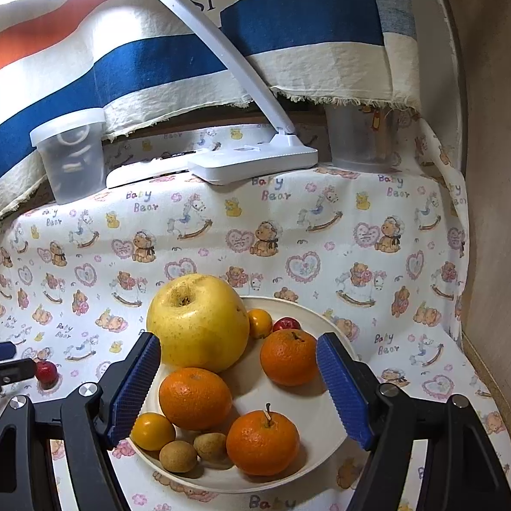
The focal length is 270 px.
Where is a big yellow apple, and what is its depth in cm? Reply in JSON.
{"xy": [196, 314], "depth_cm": 18.7}
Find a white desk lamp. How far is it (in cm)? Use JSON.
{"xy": [286, 152], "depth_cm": 24.7}
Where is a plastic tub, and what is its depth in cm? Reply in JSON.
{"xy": [360, 132], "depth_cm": 22.9}
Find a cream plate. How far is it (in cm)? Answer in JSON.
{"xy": [307, 404], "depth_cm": 18.1}
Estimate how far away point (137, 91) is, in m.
0.234
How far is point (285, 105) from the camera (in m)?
0.247
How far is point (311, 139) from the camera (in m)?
0.321
